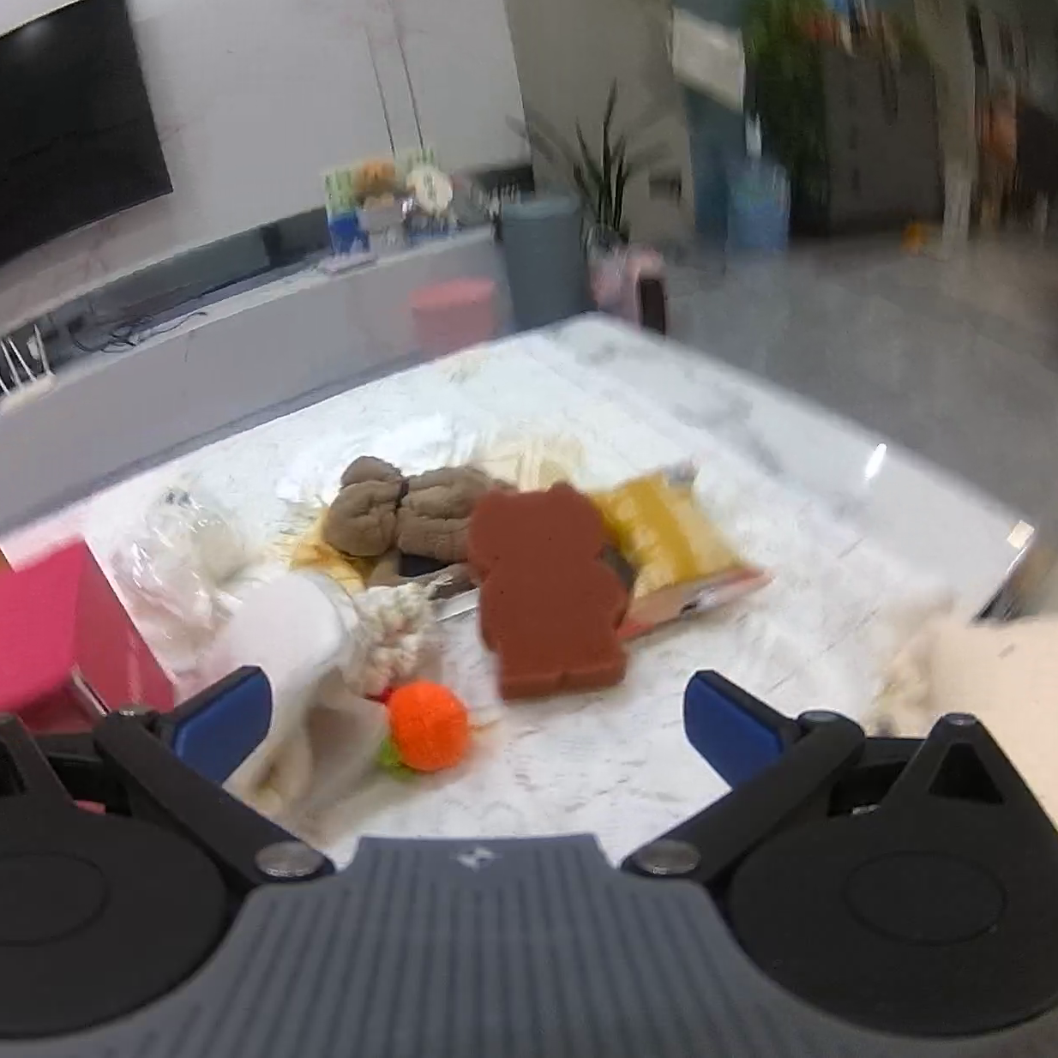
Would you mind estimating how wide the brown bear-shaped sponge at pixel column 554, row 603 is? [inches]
Around 2.7 in.
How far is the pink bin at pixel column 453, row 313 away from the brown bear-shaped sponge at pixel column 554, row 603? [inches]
Around 51.1 in.
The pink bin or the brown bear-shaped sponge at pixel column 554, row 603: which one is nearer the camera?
The brown bear-shaped sponge.
